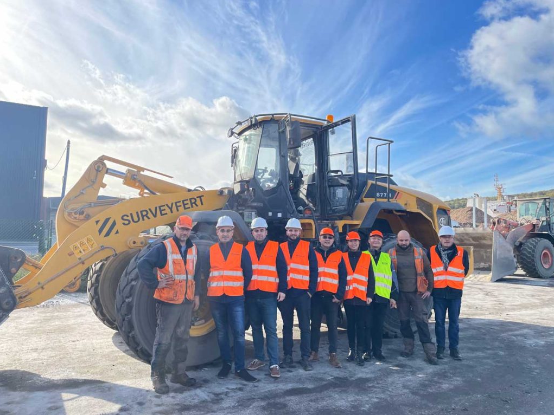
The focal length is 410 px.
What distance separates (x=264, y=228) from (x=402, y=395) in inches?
89.4

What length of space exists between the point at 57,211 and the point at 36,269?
0.81m

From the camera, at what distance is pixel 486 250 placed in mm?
13832

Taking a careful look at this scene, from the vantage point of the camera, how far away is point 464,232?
14.1m

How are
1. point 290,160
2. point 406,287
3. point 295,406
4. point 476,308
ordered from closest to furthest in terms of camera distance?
point 295,406 → point 406,287 → point 290,160 → point 476,308

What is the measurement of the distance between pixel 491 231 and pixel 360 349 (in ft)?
33.3

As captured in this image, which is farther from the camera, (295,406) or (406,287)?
(406,287)

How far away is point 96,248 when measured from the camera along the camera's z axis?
4.77 m

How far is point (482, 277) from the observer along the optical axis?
13.0 m

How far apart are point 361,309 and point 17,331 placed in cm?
521

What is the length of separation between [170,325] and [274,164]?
2.81 m

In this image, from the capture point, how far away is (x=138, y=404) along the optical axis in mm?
3730

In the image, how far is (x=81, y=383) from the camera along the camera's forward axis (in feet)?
14.0

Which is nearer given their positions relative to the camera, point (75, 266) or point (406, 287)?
point (75, 266)

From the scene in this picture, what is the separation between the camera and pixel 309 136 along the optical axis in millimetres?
6770

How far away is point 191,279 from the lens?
432 centimetres

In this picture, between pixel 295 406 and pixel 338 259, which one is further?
pixel 338 259

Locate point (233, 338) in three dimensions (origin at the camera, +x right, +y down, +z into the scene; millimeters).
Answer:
(-496, 1498, 4738)

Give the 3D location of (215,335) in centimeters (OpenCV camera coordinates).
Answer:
(-72, 150, 486)

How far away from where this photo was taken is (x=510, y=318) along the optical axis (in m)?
7.72

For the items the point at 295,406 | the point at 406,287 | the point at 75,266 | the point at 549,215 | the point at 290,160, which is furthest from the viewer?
the point at 549,215

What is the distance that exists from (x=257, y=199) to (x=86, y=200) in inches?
90.1

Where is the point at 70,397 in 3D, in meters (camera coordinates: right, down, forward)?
(-1.95, 1.79, 3.90)
